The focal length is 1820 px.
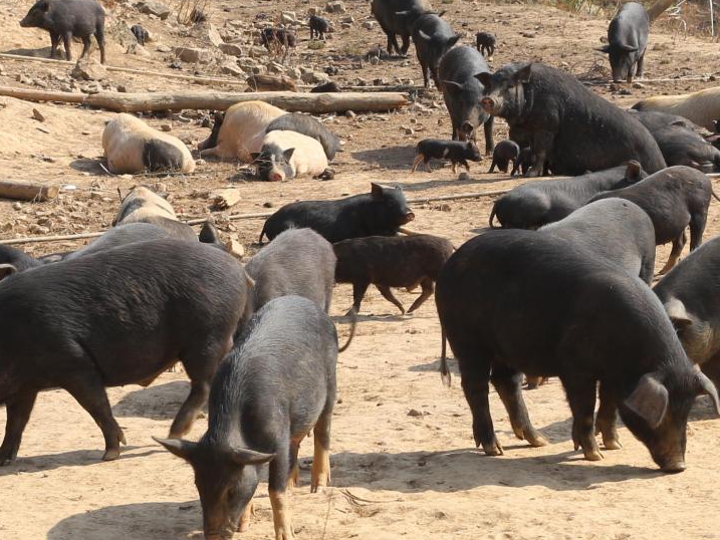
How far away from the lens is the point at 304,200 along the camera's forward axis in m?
12.6

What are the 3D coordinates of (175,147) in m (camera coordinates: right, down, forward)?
(-1.46, -0.97, 14.32)

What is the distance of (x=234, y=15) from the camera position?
902 inches

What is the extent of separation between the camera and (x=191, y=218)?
12.4 meters

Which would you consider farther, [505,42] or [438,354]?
[505,42]

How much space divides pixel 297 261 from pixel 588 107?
20.6 feet

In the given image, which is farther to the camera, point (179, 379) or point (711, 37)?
point (711, 37)

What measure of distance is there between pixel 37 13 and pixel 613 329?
485 inches

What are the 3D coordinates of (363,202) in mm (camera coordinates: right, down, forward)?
(15, -395, 10617)

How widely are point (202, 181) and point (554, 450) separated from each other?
6.97 m

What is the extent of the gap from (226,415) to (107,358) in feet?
4.14

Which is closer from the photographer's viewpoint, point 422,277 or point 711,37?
point 422,277

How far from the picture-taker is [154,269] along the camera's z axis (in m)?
7.25

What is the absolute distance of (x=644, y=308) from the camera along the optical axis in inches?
274

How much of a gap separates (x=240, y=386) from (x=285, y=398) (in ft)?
0.56

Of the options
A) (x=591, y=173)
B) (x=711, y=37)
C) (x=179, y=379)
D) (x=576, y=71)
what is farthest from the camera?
(x=711, y=37)

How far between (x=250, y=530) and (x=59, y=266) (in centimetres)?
161

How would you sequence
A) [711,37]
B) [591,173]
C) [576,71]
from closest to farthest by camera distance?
1. [591,173]
2. [576,71]
3. [711,37]

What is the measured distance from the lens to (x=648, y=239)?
9275mm

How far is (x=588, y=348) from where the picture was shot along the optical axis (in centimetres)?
697

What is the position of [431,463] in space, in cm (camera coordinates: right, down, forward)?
(27, 74, 710)

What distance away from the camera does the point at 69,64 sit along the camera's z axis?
17.9m

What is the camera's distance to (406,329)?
387 inches
